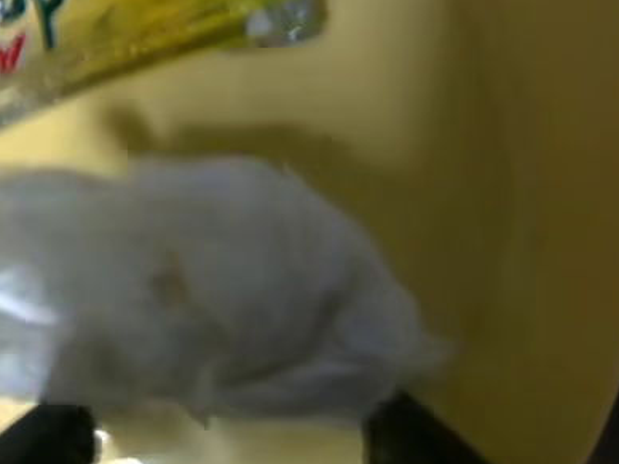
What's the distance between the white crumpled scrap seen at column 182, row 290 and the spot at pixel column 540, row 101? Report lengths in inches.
About 2.5 in, straight-line.
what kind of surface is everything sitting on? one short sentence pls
It's a plain, smooth yellowish surface.
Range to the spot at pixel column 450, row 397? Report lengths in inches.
Depth: 3.9 in.
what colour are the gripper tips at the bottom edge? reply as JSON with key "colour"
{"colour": "black"}
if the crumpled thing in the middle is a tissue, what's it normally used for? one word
Wiping
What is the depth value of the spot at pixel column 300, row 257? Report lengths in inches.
Roughly 3.4 in.
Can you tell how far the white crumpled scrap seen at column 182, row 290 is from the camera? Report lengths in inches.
Approximately 3.2 in.
